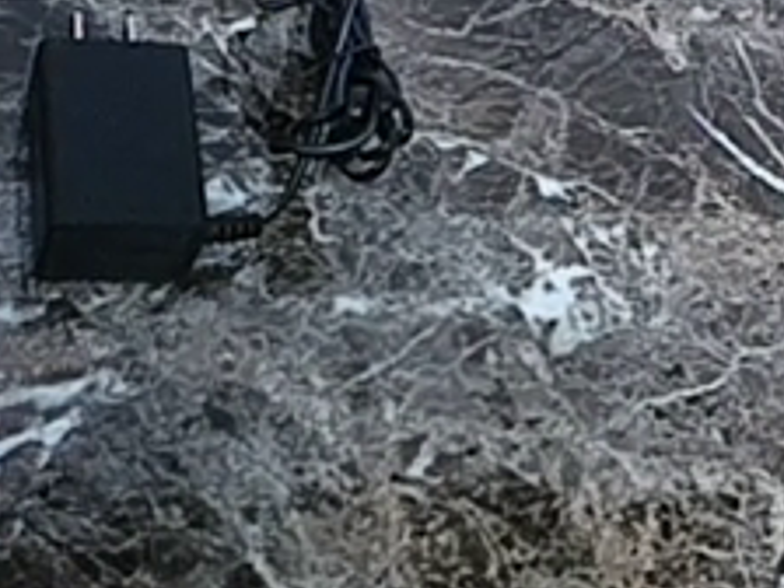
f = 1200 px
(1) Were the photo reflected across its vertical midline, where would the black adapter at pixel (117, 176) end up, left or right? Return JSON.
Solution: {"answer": "right"}
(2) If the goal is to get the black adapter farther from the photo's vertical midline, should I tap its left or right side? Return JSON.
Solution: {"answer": "right"}
